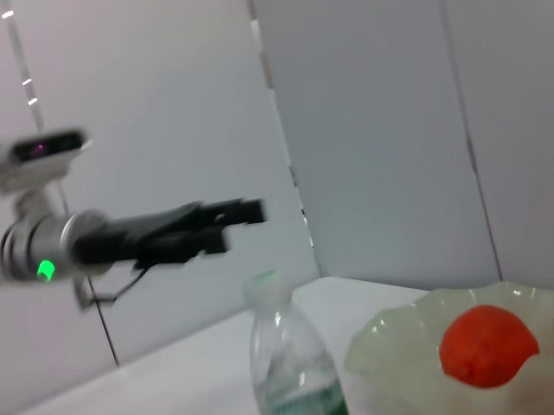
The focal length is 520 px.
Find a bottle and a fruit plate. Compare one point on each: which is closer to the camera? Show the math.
Bottle: pixel (295, 379), depth ≈ 35.1 cm
Fruit plate: pixel (393, 352), depth ≈ 55.2 cm
Comparison: 35.1 < 55.2
Answer: bottle
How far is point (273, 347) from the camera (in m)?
0.359
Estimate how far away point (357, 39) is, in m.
0.776
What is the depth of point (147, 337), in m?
0.869
